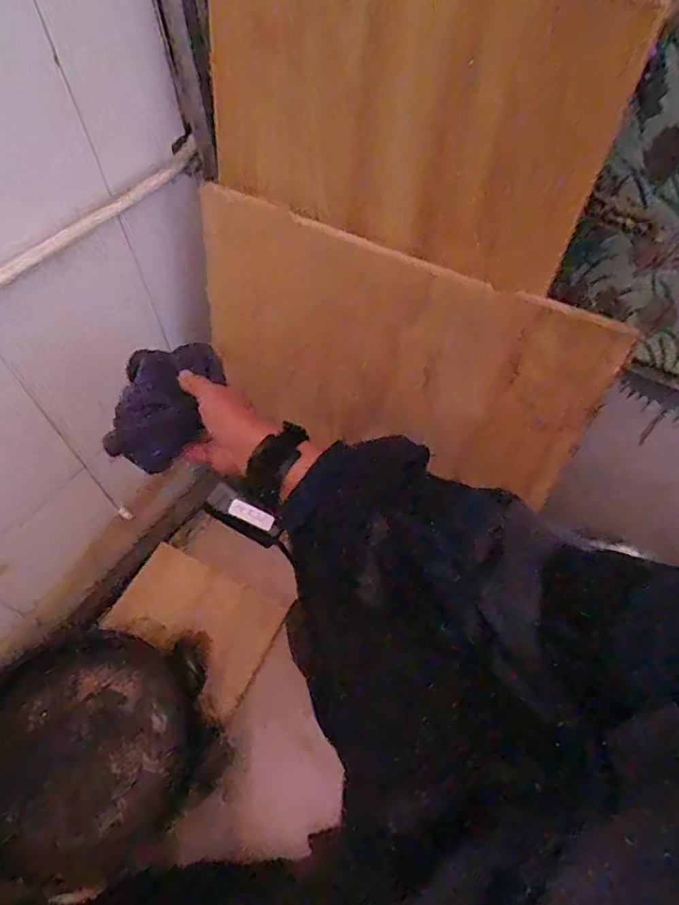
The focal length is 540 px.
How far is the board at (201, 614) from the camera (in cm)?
89.5
